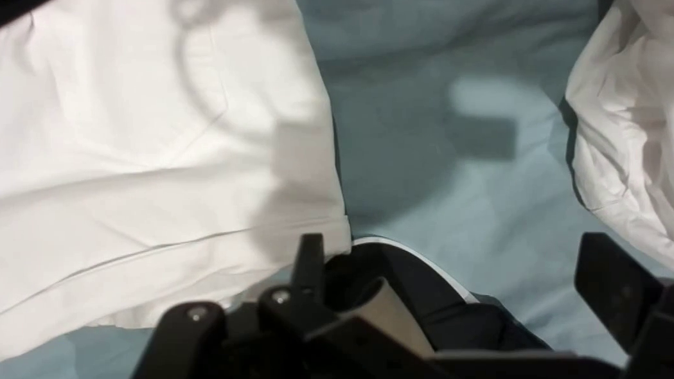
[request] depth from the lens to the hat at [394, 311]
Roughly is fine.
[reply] 29 cm.
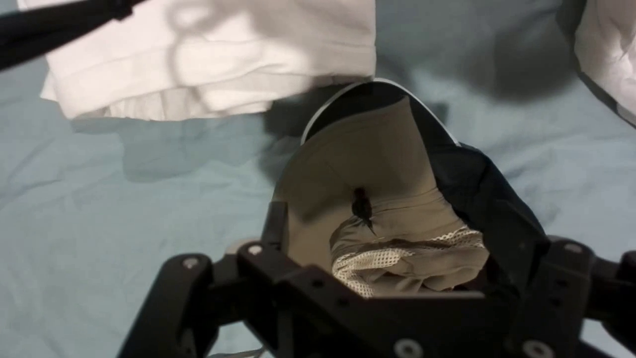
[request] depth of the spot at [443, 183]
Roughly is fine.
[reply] 31 cm.
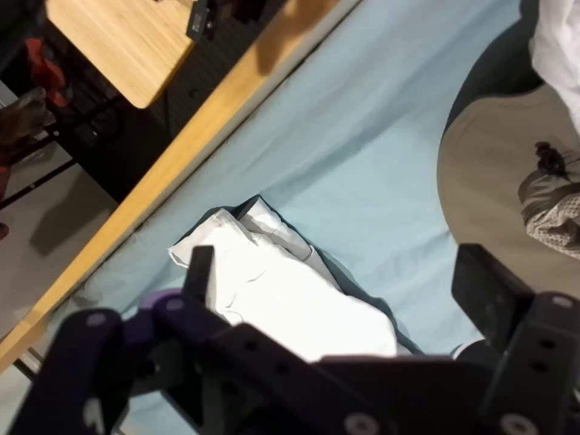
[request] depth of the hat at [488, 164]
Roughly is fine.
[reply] 39 cm.
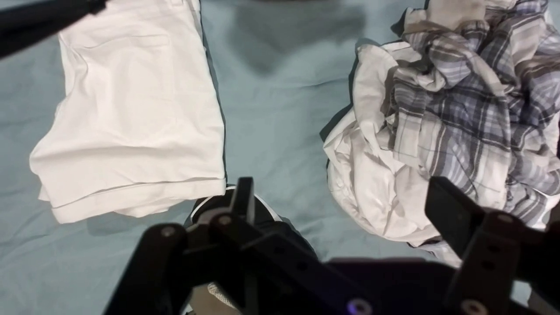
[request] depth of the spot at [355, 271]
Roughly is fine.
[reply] 9 cm.
